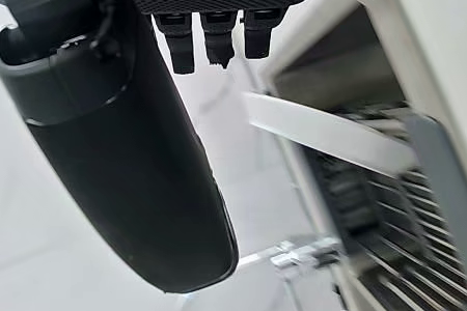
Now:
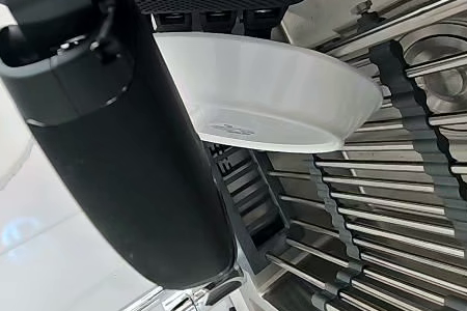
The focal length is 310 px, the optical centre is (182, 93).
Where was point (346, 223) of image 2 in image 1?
[425, 232]
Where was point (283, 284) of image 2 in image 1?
[375, 272]
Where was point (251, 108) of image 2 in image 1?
[318, 142]
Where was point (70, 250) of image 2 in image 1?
hidden
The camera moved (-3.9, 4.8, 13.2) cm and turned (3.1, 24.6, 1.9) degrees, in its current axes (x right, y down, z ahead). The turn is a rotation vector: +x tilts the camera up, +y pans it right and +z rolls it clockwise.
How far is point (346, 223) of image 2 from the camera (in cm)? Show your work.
Match in image 1: (425, 232)
Lens distortion: small
With the camera's turn undone = (425, 232) rotated by (-3.1, -24.6, -1.9) degrees = (263, 218)
Shift in x = 263 - 346 = -83 px
Pixels from centre = 263 - 182 = 81 px
Depth = (focal length · move right - pixels from centre · move ahead) / shift = (310 · (-3.9) - 81 · 13.2) / (-83) = (-1209 - 1069.2) / (-83) = -2278.2 / (-83) = 27.4 cm
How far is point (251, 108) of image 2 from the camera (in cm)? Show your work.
Match in image 1: (318, 142)
Lens distortion: small
With the camera's turn undone = (318, 142) rotated by (-3.1, -24.6, -1.9) degrees = (179, 153)
Shift in x = 179 - 251 = -72 px
Pixels from centre = 179 - 182 = -3 px
Depth = (focal length · move right - pixels from centre · move ahead) / shift = (310 · (-3.9) - (-3) · 13.2) / (-72) = (-1209 - (-39.6)) / (-72) = -1169.4 / (-72) = 16.2 cm
